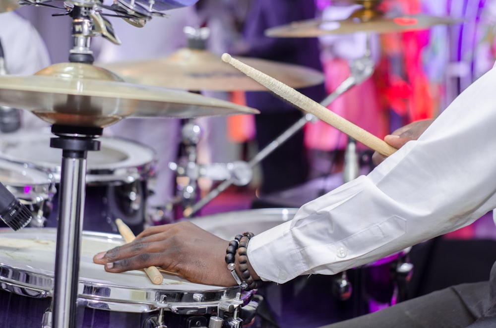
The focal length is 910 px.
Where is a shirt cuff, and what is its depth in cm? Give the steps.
Pixel: (270, 249)
Edges: (269, 229), (281, 283)
Size in pixels = √((281 - 269)² + (283 - 229)²) = 55 px
True size ≈ 8.3 cm
Distance = focal length × true size / size in pixels = 910 × 8.3 / 55 = 137.3 cm
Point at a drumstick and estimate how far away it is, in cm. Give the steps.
Pixel: (313, 107)
Edges: (222, 55), (392, 153)
Size in pixels = √((392 - 222)² + (153 - 55)²) = 196 px
True size ≈ 27.7 cm
Distance = focal length × true size / size in pixels = 910 × 27.7 / 196 = 128.6 cm
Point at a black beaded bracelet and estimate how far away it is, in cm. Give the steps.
Pixel: (242, 260)
Edges: (236, 236), (246, 290)
Size in pixels = √((246 - 236)² + (290 - 236)²) = 55 px
True size ≈ 8.4 cm
Distance = focal length × true size / size in pixels = 910 × 8.4 / 55 = 139.0 cm
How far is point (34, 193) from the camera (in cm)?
168.7
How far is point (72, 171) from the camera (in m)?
1.269
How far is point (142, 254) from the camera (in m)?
1.388
